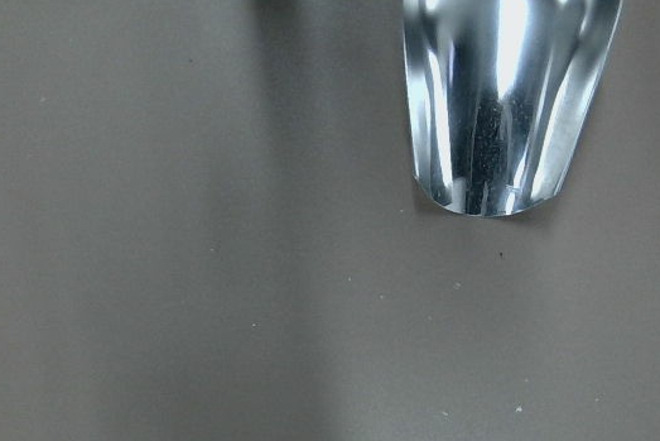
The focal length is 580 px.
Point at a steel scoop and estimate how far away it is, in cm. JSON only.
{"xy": [507, 43], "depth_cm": 26.8}
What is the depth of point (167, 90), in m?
0.297
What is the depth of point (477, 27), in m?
0.267
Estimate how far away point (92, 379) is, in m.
0.301
